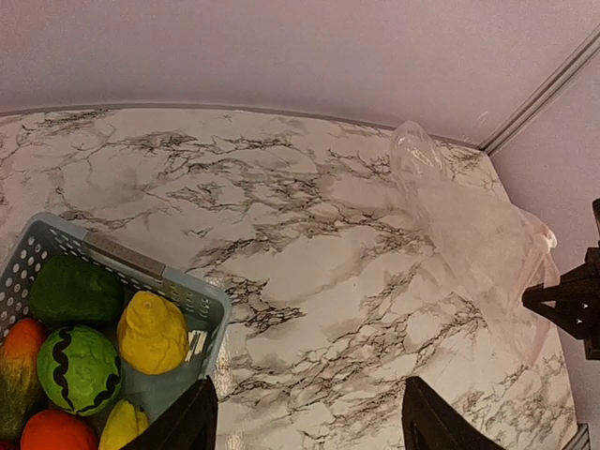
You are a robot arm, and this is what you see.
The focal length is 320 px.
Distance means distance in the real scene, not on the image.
- Euclidean the spot at pixel 512,65–the spot at pixel 382,339: 57.0 cm.
- Euclidean the spot at pixel 59,392–the spot at pixel 104,94: 42.1 cm.
- Euclidean the spot at pixel 386,208–the spot at pixel 139,319: 37.7 cm.
- more remote of the spot at pixel 139,319 and the spot at pixel 104,94: The spot at pixel 104,94.
- the spot at pixel 59,392 or the spot at pixel 159,390 in front: The spot at pixel 59,392.
- camera depth of the spot at pixel 512,65: 47.7 cm.
- farther one between the spot at pixel 386,208 and the spot at pixel 382,339: The spot at pixel 386,208.
